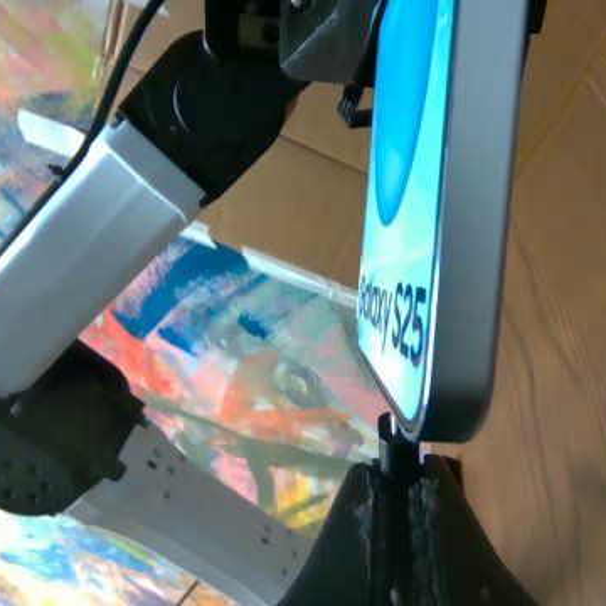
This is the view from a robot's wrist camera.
offset from gripper axis to the phone: 0.8 cm right, then 6.4 cm up
